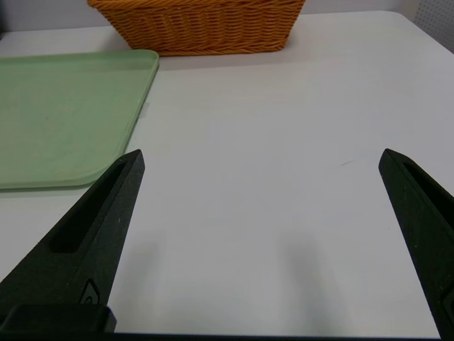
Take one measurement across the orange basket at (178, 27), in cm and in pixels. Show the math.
Actual size ≈ 24.9 cm
Edge pixels: (114, 27), (291, 27)
Apparent size = 291 - 114 = 177 px
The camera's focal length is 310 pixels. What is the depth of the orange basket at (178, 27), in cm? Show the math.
Distance from the camera = focal length × actual size / apparent size = 310 × 24.9 / 177 = 43.6 cm
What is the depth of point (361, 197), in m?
0.232
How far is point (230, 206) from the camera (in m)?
0.232
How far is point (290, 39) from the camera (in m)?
0.509
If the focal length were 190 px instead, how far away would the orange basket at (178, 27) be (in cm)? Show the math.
Distance from the camera = focal length × actual size / apparent size = 190 × 24.9 / 177 = 26.7 cm
